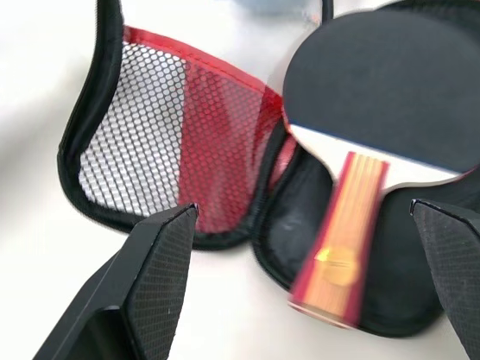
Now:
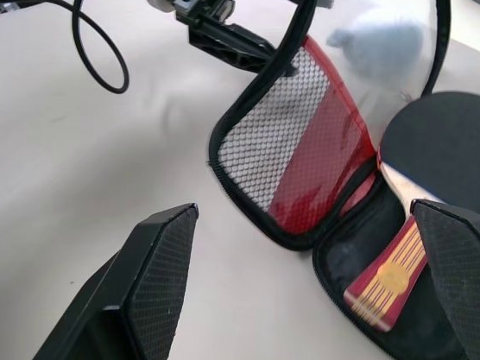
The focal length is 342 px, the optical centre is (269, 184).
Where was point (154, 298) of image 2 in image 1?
on the gripper
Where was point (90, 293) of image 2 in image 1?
on the gripper
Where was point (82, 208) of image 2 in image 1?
out of view
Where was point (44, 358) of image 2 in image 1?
on the gripper
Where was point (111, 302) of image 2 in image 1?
on the gripper
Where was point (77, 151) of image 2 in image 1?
out of view
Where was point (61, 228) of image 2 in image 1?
out of view
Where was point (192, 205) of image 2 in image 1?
on the gripper
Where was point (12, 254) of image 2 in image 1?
out of view
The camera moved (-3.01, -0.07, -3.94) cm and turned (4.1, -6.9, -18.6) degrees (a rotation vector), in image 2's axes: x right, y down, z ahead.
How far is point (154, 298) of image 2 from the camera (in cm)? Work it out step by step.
Match in image 1: it moves with the camera, so can't triangulate
Depth by eye ≈ 7.1 cm
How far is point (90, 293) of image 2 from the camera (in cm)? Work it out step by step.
Match in image 1: it moves with the camera, so can't triangulate
Depth by eye ≈ 6.3 cm
